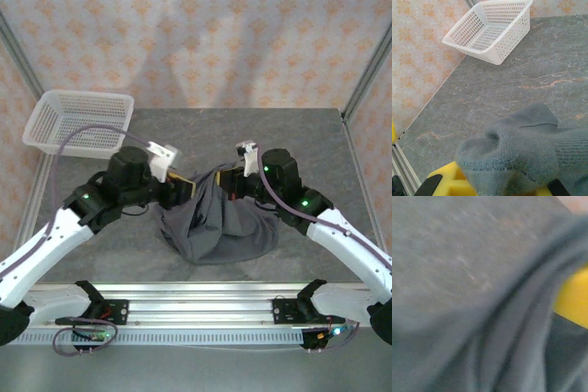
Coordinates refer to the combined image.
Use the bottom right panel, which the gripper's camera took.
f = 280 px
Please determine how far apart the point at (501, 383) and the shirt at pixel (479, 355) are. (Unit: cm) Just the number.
2.3
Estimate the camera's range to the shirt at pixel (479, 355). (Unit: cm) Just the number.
16.6
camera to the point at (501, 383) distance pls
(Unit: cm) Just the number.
16.8
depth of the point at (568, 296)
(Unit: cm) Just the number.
13.7
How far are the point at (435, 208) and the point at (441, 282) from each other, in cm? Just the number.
17.5
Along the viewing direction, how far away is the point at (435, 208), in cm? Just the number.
56.8
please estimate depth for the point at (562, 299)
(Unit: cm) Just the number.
14.0
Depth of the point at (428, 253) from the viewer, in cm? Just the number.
50.0
